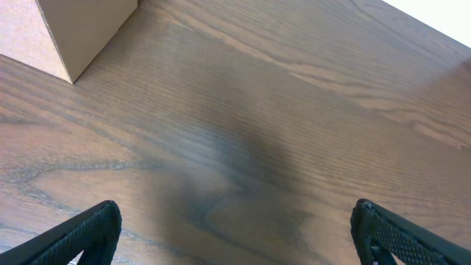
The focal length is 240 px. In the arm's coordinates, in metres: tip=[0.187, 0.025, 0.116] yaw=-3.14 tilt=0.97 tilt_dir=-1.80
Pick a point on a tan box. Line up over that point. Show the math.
Tan box: pixel (56, 32)
Where the gripper would land: (185, 241)
Error right in the image ~ -0.121 m
Error up in the image ~ 0.135 m
Image right, in the arm's axes = (cos(yaw), sin(yaw)) = (cos(-3.14), sin(-3.14)) = (-1.000, -0.002)
Image up, in the arm's axes = (-sin(yaw), cos(yaw)) = (0.002, -1.000)
Move = error right * image right + error up * image up = -0.121 * (-1.000, -0.002) + 0.135 * (0.002, -1.000) = (0.121, -0.135) m
Goal = tip + move = (0.187, 0.025) + (0.121, -0.135) = (0.308, -0.110) m
Distance to move = sqrt(0.121**2 + (-0.135)**2) = 0.181 m
Lined up before the move (within 0.02 m)? 0.181 >= 0.02, so no
